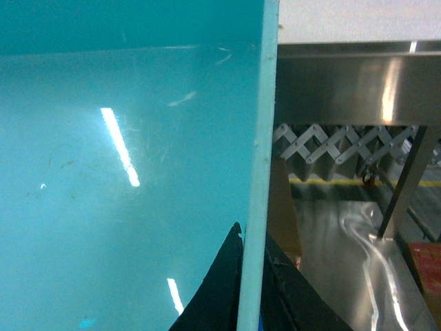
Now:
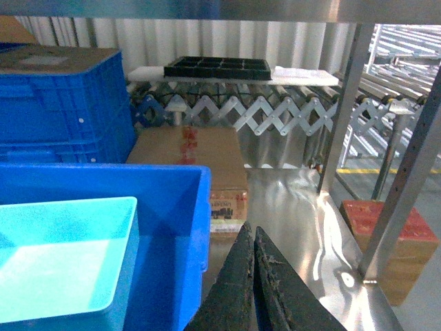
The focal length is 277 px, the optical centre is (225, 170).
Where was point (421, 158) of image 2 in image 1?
out of view
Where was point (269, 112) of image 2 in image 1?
[323, 140]
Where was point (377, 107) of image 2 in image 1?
out of view
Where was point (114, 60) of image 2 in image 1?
hidden
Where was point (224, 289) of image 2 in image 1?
on the gripper
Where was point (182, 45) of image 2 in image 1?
hidden
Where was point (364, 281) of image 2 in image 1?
out of view
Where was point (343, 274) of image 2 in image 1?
out of view
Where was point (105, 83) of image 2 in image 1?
hidden
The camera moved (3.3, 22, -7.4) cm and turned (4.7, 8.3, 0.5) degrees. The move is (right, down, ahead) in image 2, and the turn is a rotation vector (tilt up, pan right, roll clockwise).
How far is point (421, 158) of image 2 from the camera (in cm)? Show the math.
In image 1: out of view, so can't triangulate
Depth by eye ~ 55.5 cm
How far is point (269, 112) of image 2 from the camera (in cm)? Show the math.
In image 1: (323, 140)
Lens distortion: small
With the camera's turn undone = (323, 140) rotated by (-4.7, -8.3, -0.5) degrees = (279, 163)
Disparity in y = 163 - 112 = 51 px
Pixels from centre = 163 - 170 = -7 px
Depth = (focal length * move down - pixels from centre * move ahead) / disparity = (277 * 22 - (-7) * (-7.4)) / 51 = (6094 - 51.8) / 51 = 6042.2 / 51 = 118.5 cm
